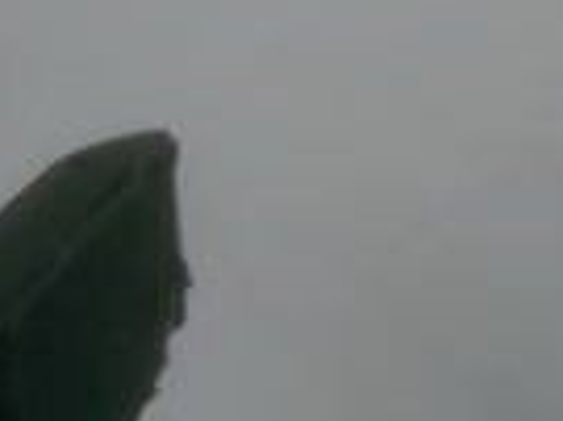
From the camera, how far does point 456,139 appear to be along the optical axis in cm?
24.0

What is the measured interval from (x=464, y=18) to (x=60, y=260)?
223 mm

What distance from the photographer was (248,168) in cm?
24.7

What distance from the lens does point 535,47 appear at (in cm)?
25.5

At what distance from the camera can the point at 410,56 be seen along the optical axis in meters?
0.262

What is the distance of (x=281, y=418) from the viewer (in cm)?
20.3

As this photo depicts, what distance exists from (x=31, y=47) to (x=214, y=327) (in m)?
0.122

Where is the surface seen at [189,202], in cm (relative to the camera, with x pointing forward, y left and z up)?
(24.5, 2.3, 0.3)

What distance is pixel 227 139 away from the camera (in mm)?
255

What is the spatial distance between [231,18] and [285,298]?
0.341 feet

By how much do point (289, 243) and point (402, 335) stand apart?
0.039 metres

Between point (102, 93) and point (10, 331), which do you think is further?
point (102, 93)

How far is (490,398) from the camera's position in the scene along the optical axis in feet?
0.644

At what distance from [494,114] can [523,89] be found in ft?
0.042

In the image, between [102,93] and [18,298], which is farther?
[102,93]

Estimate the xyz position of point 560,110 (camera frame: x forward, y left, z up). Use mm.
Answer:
(240, -77, 27)

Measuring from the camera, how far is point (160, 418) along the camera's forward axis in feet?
0.687

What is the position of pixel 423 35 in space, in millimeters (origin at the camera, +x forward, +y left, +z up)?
(266, -43, 53)

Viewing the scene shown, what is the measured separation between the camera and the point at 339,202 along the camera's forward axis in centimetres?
23.5

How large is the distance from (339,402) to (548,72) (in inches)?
4.39
